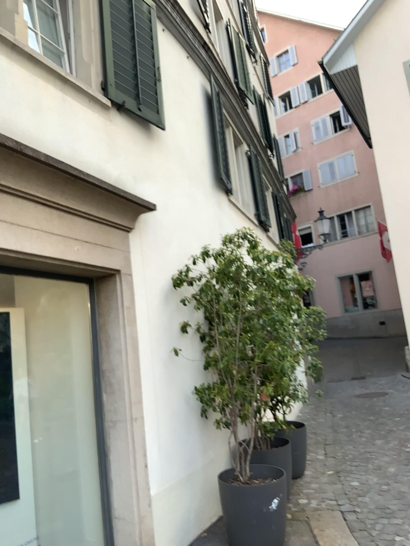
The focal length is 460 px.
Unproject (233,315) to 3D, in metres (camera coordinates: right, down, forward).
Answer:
(0.23, 0.38, 3.93)

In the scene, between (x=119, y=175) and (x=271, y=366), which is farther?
(x=271, y=366)

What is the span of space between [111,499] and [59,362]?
1.11 meters

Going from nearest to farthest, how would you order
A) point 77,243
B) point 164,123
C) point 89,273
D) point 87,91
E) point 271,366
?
1. point 77,243
2. point 89,273
3. point 87,91
4. point 271,366
5. point 164,123

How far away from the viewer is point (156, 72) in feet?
14.6

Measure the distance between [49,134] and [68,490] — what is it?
2.63 metres

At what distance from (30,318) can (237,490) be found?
213 cm

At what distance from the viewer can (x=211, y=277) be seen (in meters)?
4.18

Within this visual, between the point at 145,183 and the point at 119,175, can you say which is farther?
the point at 145,183

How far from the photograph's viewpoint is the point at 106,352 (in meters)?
3.42

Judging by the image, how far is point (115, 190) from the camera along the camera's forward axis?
11.1ft

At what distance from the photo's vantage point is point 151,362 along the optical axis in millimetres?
3648

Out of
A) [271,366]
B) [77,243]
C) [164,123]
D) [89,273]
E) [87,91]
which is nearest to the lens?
[77,243]

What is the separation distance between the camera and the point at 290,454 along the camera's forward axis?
4.42 meters

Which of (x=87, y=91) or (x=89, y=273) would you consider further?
(x=87, y=91)

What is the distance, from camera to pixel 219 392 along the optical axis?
3904mm

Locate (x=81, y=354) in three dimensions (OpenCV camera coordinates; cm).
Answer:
(-98, 65, 360)

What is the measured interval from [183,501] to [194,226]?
106 inches

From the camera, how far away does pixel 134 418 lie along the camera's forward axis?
132 inches

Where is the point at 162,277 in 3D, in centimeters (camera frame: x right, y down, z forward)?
(-39, 5, 407)

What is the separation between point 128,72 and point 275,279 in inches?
87.4

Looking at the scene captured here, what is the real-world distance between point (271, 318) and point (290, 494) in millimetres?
1835

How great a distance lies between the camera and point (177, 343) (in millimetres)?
4109
